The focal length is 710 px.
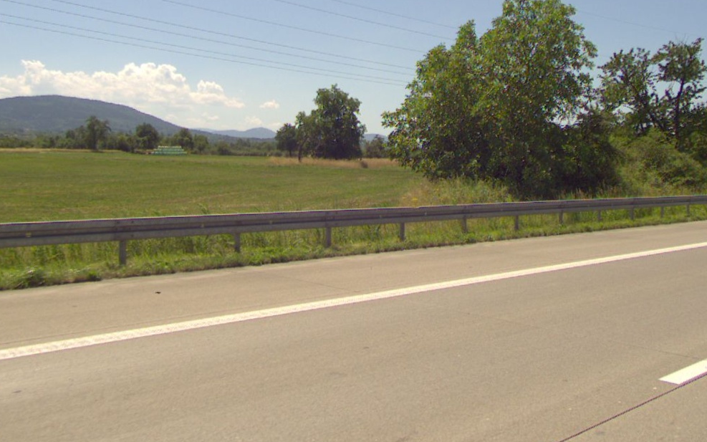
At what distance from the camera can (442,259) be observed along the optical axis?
11.8m

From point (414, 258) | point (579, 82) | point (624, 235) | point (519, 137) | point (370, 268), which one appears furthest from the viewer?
point (579, 82)

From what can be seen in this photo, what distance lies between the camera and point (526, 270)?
10.5 m

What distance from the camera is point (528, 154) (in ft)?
108

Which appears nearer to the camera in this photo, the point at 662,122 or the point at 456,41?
the point at 456,41

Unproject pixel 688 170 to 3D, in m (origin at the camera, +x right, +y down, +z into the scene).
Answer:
(19.83, -2.88, 42.93)

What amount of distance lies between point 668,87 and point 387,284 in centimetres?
4527

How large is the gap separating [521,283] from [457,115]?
26274 millimetres

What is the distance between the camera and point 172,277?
949 centimetres

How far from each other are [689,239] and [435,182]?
17568 mm

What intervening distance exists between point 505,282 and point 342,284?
7.00ft

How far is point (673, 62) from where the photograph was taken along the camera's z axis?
48754mm

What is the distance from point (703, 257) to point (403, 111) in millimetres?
26977

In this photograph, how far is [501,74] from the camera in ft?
116

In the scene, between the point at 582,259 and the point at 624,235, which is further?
the point at 624,235

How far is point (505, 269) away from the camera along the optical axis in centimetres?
1059

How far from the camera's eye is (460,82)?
3539 cm

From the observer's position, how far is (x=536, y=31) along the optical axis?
38.3 meters

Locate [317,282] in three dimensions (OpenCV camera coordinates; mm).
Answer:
(-467, 757, 9253)

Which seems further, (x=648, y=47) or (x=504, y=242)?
(x=648, y=47)

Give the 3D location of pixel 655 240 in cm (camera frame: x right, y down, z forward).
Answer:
(638, 37, 1537)

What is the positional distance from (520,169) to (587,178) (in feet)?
20.5

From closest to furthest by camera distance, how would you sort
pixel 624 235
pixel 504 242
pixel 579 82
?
pixel 504 242
pixel 624 235
pixel 579 82
